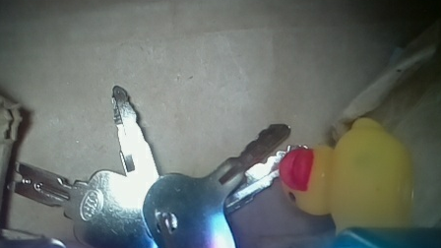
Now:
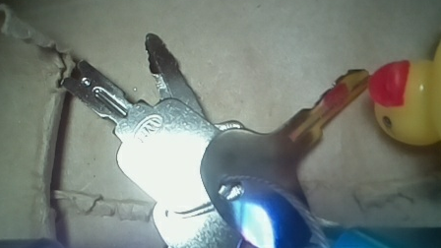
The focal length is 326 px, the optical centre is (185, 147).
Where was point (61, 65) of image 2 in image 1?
[9, 117]
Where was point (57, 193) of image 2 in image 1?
[4, 231]
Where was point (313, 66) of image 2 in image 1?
[232, 136]
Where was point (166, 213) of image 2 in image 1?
moved
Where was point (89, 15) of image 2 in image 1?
[37, 67]
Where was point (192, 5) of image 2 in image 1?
[132, 70]
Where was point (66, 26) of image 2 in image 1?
[15, 75]
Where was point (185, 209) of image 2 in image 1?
moved
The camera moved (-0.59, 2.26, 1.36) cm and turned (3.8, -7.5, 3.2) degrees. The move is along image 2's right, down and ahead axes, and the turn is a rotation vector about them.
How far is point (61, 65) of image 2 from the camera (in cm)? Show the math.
Same point in image 1: (9, 117)
Lens distortion: small
With the camera's turn undone = (9, 117) rotated by (-3.8, 7.5, -3.2) degrees = (60, 148)
Disparity in y = 148 - 65 = 83 px
Pixels from centre = 148 - 147 = 1 px
Depth = (focal length * move down - pixels from centre * move ahead) / disparity = (326 * 2.26 - 1 * 1.36) / 83 = (736.76 - 1.36) / 83 = 735.4 / 83 = 8.9 cm
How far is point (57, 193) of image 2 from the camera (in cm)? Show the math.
Same point in image 1: (4, 231)
Lens distortion: too large to triangulate
Depth by eye ~ 8.8 cm
